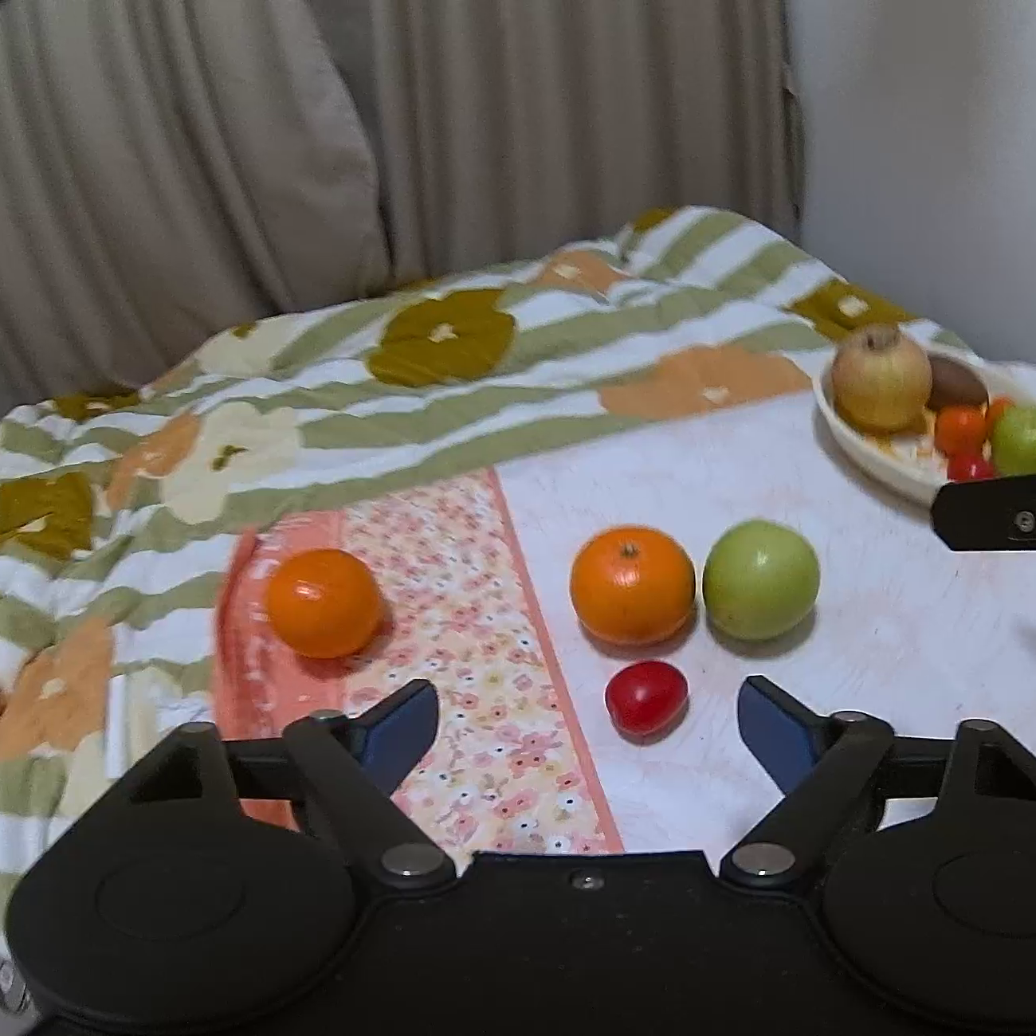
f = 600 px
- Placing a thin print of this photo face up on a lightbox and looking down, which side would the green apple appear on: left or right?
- Right
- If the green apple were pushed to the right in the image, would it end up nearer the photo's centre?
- No
